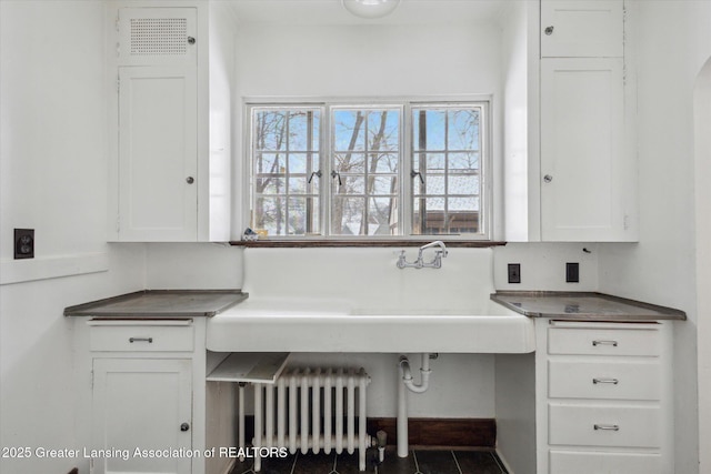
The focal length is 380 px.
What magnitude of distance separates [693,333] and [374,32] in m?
2.13

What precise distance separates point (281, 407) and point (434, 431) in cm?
89

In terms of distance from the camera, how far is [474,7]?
2043mm

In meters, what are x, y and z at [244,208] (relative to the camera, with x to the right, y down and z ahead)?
(-0.66, -0.17, 2.25)

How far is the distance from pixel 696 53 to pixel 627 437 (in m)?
1.57

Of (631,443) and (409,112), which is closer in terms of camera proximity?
(631,443)

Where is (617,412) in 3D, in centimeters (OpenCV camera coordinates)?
(108, 72, 155)

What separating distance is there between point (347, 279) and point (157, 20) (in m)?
1.64

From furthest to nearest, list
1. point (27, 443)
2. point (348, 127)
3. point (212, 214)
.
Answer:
point (348, 127), point (212, 214), point (27, 443)

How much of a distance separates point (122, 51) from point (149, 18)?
213 mm

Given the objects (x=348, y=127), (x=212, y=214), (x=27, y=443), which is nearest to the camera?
(x=27, y=443)

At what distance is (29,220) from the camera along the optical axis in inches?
57.2

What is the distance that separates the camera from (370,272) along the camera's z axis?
2123 mm

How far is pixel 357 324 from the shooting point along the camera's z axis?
160 centimetres

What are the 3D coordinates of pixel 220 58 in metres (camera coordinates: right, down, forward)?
(-0.72, -0.95, 2.01)

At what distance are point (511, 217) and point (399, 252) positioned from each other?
64 cm

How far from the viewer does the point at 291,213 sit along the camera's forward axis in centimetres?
228

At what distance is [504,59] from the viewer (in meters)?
2.12

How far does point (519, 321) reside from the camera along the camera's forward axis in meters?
1.58

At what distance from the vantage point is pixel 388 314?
2090 millimetres

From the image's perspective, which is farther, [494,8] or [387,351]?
[494,8]

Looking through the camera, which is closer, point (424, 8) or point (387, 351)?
point (387, 351)

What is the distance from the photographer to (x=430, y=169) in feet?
7.40
